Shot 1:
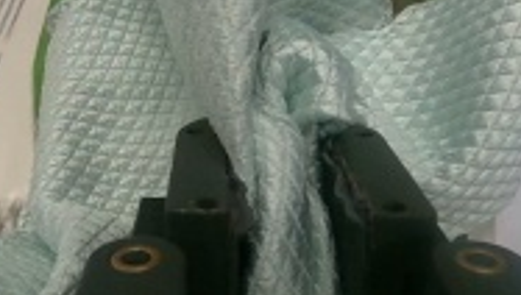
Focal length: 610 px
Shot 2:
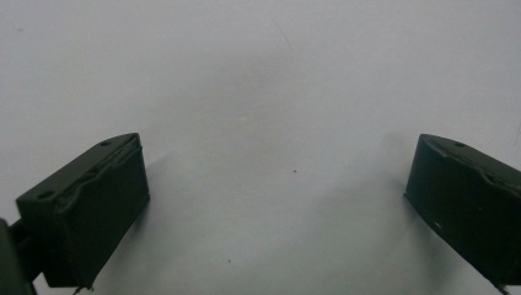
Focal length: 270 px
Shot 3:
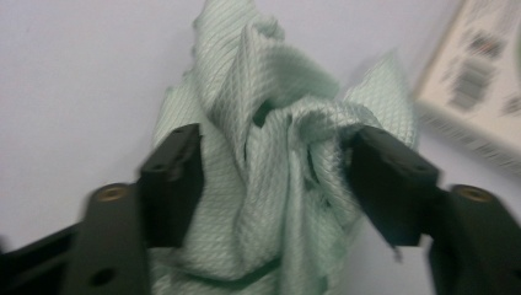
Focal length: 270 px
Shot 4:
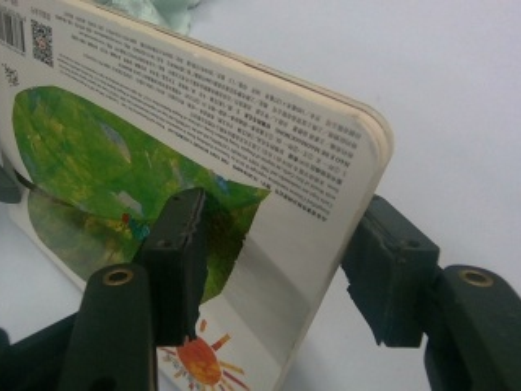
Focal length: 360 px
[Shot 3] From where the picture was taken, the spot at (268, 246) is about 8 centimetres away.
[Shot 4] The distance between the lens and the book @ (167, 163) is 11 centimetres.
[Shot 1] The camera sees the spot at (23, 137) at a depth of 11 centimetres.
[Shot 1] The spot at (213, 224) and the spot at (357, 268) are 2 centimetres apart.
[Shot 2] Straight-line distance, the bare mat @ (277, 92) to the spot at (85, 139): 8 centimetres.
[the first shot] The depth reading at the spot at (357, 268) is 8 centimetres.
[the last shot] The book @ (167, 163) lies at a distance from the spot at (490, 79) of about 23 centimetres.
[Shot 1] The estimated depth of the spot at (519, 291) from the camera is 7 centimetres.
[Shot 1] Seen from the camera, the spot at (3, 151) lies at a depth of 11 centimetres.
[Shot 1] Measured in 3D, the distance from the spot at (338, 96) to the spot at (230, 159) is 2 centimetres.
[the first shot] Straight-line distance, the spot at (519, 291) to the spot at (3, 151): 9 centimetres.
